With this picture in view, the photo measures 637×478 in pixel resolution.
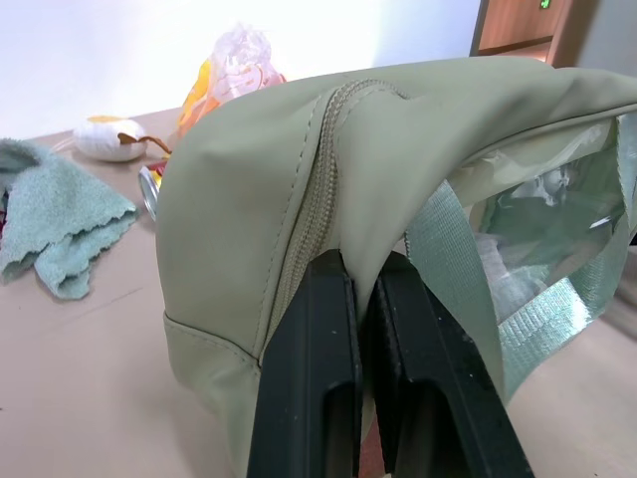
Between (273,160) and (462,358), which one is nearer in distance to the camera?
(462,358)

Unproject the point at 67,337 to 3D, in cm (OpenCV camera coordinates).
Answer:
(-15.5, 6.0, 23.8)

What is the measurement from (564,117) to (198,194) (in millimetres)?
118

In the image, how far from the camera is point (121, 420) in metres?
0.195

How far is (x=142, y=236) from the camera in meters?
0.324

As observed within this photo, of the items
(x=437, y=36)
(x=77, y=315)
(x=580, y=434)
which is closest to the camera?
(x=580, y=434)

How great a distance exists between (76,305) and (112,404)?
0.091m

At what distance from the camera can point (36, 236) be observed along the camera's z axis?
0.278 metres

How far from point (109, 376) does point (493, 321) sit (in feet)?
0.663

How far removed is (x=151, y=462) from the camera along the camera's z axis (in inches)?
7.02

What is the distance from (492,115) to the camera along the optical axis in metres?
0.094

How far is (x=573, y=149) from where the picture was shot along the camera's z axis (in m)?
0.141

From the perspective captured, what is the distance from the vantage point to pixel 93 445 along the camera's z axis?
18.4 centimetres

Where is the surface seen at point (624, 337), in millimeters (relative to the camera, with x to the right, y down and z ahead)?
(194, 62, 245)

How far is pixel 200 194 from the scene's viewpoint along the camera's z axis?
0.393ft

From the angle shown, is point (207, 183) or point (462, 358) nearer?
point (462, 358)

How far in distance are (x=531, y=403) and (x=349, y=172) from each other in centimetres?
18.5

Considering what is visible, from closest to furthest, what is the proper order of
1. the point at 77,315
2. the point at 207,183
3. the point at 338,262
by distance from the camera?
the point at 338,262 → the point at 207,183 → the point at 77,315

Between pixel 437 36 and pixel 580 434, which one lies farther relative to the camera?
pixel 437 36

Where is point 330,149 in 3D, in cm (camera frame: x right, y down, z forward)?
(0.3, -2.3, 9.9)

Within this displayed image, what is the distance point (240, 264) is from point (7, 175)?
281mm

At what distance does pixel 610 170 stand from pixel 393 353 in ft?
0.552

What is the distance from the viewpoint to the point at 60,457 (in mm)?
179
